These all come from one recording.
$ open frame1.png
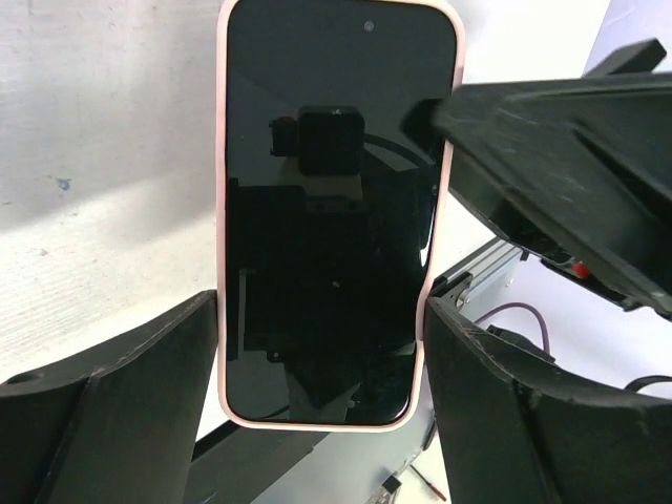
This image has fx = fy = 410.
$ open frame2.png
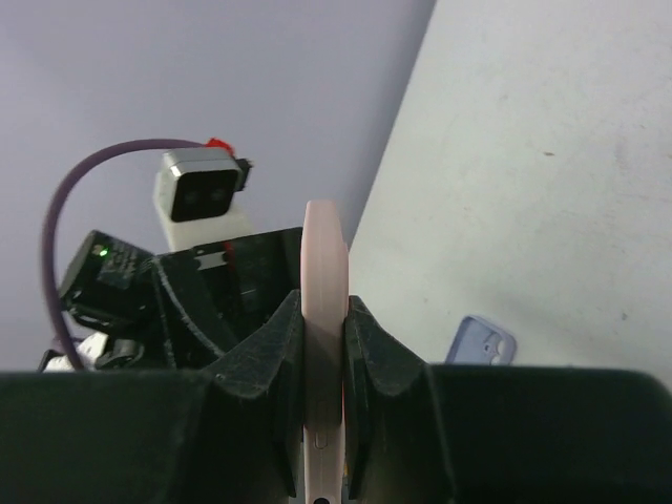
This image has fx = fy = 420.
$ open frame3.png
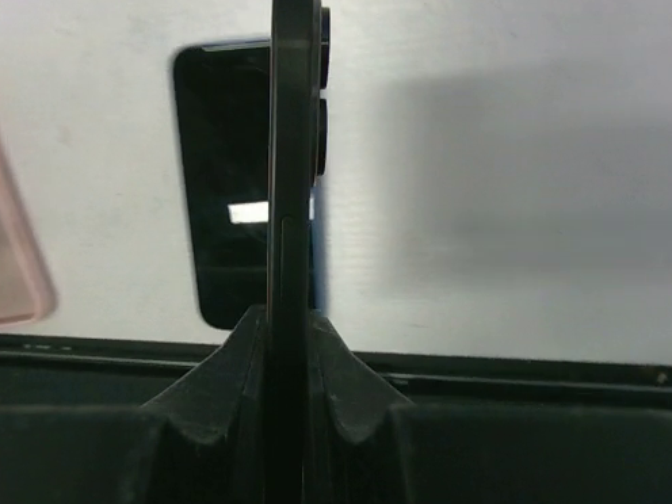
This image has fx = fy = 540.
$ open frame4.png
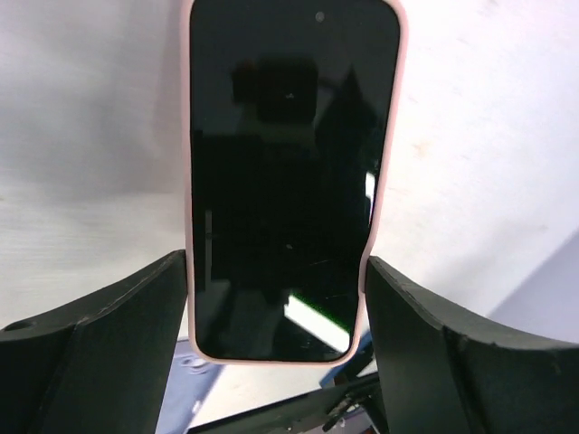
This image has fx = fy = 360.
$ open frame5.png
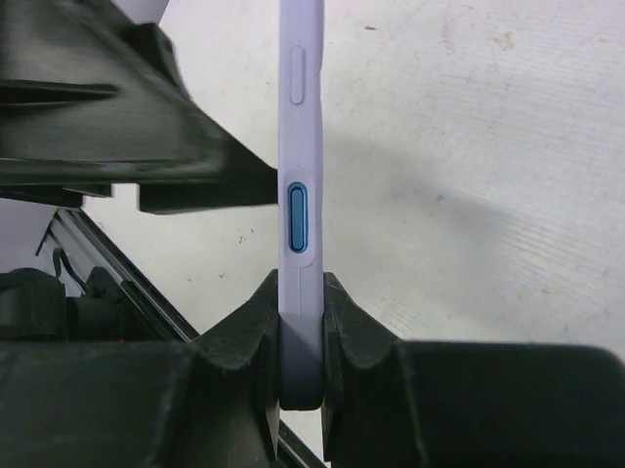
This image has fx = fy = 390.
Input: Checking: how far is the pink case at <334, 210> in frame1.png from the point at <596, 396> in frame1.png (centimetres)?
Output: 8.8 cm
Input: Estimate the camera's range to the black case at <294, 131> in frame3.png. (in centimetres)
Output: 10.1 cm
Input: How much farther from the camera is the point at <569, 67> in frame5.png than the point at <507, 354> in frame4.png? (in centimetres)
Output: 20.2 cm
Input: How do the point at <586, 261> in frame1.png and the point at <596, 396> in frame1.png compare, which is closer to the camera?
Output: the point at <596, 396> in frame1.png
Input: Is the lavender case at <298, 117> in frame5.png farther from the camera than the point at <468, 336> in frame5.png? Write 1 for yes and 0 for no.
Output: 0
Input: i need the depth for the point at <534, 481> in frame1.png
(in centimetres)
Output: 6.7 cm
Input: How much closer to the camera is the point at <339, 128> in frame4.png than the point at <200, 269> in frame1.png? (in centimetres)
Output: 10.3 cm
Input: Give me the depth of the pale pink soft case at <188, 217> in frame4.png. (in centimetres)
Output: 13.6 cm
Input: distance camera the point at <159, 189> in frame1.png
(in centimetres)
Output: 19.2 cm
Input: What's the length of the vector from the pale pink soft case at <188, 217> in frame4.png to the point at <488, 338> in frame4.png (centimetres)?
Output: 10.5 cm
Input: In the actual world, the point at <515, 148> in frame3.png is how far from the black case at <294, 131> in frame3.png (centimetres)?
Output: 15.3 cm
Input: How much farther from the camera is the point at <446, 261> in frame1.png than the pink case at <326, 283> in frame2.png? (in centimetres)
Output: 36.9 cm
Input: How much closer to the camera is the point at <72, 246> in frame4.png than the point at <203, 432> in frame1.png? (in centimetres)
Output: 14.2 cm
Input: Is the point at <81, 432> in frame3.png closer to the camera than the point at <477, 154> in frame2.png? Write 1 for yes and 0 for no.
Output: 1
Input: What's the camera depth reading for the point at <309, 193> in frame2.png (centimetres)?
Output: 81.2 cm
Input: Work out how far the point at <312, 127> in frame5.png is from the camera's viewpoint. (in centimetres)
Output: 10.3 cm
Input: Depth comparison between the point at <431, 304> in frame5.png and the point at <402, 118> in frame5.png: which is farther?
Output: the point at <402, 118> in frame5.png
